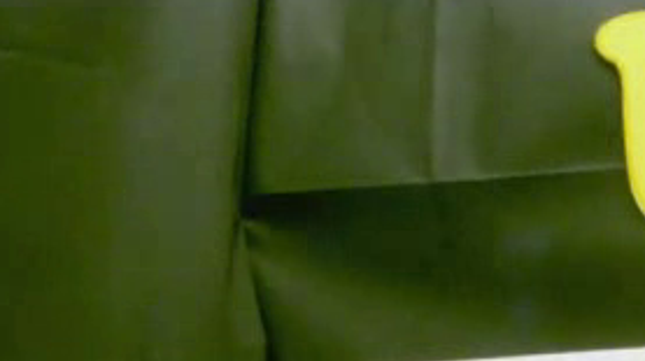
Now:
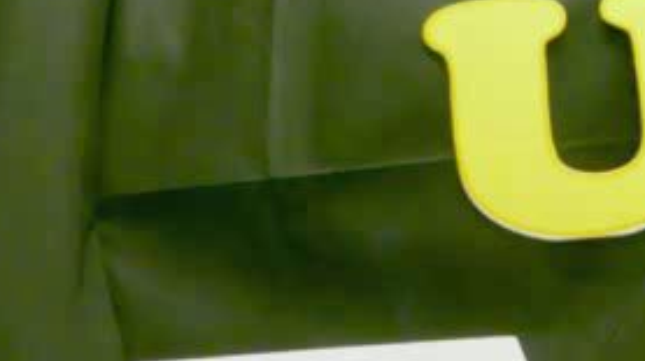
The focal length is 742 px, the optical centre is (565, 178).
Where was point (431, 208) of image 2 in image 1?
[584, 217]
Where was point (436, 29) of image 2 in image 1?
[609, 38]
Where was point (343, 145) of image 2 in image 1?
[509, 151]
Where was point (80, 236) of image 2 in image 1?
[229, 235]
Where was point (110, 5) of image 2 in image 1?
[259, 4]
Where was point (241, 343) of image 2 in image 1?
[394, 346]
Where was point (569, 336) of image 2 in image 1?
out of view
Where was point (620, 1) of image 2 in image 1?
out of view
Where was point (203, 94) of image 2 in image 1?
[362, 96]
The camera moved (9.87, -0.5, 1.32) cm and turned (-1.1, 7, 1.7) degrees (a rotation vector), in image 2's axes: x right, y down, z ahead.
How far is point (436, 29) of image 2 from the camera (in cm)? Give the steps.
In image 1: (609, 38)
Lens distortion: too large to triangulate
Depth by eye: about 92.0 cm
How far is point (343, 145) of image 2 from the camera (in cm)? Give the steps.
In image 1: (509, 151)
Lens distortion: too large to triangulate
Depth by eye: about 91.8 cm
